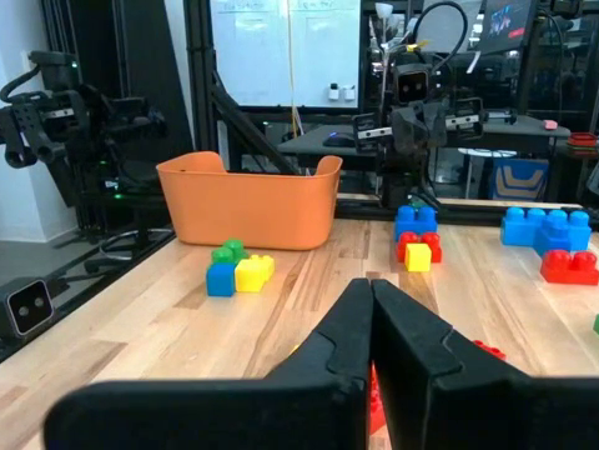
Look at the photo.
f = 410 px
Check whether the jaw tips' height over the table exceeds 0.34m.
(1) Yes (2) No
(2)
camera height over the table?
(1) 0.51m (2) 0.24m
(2)
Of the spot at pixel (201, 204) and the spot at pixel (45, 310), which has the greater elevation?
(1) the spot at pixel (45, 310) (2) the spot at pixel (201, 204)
(2)
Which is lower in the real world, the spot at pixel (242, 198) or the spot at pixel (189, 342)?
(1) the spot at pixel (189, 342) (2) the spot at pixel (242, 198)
(1)
